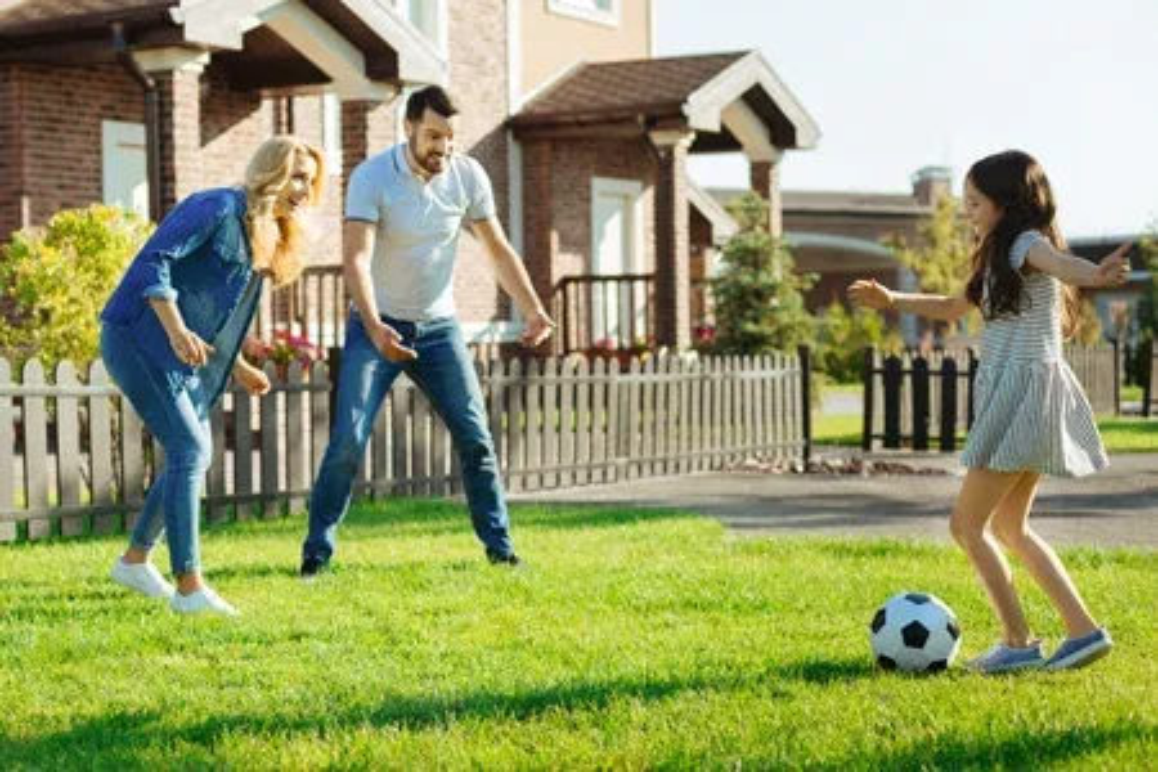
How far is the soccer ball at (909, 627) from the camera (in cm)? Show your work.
Endpoints: (869, 634), (961, 634)
Actual span ≈ 28.8 cm
Apparent span = 961 - 869 = 92 px
Focal length ≈ 1950 px
Distance from the camera = focal length · actual span / apparent span = 1950 · 28.8 / 92 = 610.4 cm
